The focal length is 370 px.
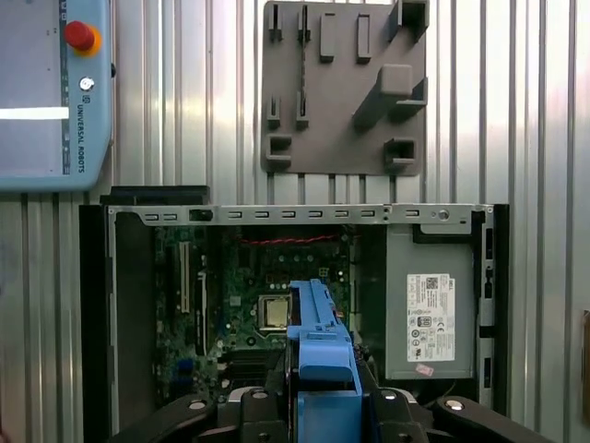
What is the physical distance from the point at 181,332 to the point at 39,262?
20.9 cm

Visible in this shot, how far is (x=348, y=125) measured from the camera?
1.524ft

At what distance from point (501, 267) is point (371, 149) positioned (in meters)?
0.221

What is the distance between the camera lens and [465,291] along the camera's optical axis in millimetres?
321

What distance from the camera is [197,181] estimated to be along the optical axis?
1.528 feet

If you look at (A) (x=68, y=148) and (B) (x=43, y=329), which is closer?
(A) (x=68, y=148)

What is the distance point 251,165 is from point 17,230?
0.314 metres

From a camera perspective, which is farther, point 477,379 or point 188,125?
point 188,125

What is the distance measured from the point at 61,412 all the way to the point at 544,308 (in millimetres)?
654

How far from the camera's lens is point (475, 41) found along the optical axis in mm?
473

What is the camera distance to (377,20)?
1.510 ft

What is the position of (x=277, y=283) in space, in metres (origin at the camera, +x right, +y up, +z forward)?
(-0.020, -0.071, 0.453)

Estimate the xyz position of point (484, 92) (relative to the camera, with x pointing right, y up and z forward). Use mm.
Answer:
(250, 175, 475)

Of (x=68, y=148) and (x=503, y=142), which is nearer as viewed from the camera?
(x=68, y=148)

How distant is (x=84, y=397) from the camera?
301 mm

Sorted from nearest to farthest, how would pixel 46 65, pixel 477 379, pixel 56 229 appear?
pixel 477 379 < pixel 46 65 < pixel 56 229

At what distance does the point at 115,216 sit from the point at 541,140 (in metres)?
0.517

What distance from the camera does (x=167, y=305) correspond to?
0.454m

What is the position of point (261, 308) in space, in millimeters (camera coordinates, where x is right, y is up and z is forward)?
(-40, -102, 456)

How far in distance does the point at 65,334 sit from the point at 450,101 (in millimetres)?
588

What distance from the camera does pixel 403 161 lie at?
1.412 feet

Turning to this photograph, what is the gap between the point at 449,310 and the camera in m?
0.321

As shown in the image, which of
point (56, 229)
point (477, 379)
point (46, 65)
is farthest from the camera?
point (56, 229)
